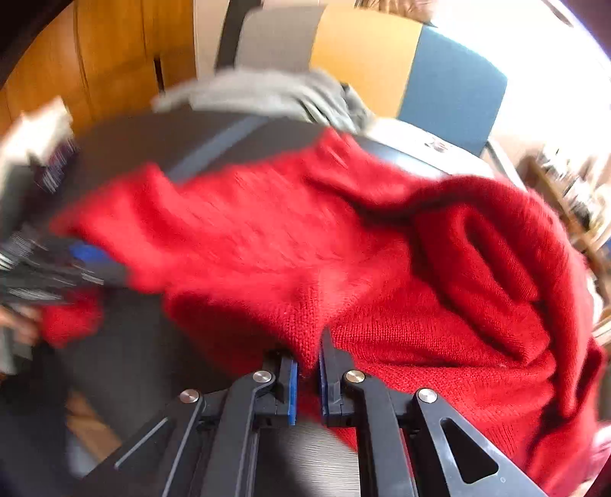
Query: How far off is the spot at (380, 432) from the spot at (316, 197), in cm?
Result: 24.2 centimetres
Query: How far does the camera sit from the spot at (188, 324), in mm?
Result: 131 millimetres
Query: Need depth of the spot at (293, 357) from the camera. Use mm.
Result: 89 millimetres
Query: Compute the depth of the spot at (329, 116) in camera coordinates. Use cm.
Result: 63.4 centimetres
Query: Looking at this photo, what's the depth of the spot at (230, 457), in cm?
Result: 4.1 centimetres
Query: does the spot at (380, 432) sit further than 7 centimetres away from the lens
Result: No
